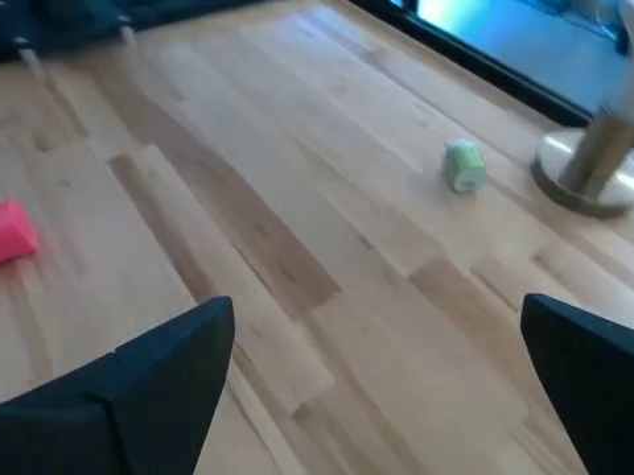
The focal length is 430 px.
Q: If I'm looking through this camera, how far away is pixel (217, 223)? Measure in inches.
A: 13.7 inches
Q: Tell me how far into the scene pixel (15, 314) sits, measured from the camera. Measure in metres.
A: 0.294 metres
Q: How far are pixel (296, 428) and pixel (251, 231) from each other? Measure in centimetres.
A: 15.4 centimetres
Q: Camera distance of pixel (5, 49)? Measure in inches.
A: 19.2 inches
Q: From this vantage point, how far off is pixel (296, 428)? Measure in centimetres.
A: 24.7 centimetres
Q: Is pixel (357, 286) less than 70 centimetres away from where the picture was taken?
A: yes
